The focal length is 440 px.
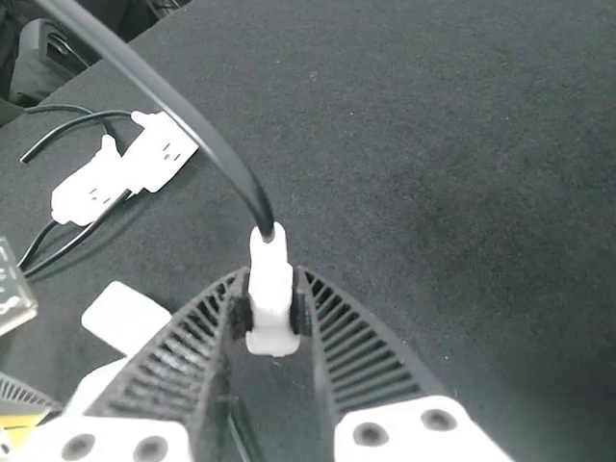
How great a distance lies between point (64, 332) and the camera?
27.1cm

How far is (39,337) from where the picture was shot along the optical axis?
276 millimetres

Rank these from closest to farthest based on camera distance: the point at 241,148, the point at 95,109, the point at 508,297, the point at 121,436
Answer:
1. the point at 121,436
2. the point at 508,297
3. the point at 241,148
4. the point at 95,109

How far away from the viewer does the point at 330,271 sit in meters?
0.229

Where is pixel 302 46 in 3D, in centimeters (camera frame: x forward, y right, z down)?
(30.7, 0.0, -12.4)

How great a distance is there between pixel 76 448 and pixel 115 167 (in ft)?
0.796

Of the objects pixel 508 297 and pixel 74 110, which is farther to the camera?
pixel 74 110

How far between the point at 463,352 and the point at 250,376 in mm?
102

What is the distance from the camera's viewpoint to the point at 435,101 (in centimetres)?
25.2

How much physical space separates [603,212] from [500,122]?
2.66 inches

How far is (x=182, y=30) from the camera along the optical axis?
1.184 feet

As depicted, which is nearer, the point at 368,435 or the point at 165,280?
the point at 368,435

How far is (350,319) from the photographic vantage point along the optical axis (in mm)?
109

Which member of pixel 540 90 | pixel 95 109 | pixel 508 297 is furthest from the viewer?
pixel 95 109

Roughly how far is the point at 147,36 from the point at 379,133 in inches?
9.37

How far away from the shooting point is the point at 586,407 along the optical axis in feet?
0.558

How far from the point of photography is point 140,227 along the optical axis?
286mm

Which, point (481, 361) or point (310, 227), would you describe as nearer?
point (481, 361)

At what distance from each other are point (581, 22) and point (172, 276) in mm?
273

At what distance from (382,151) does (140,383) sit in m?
0.194

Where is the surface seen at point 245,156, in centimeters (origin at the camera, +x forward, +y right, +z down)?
(28.2, -3.6, -4.4)

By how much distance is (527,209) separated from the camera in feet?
0.686

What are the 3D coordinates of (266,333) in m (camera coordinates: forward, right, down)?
(0.131, -0.011, 0.033)
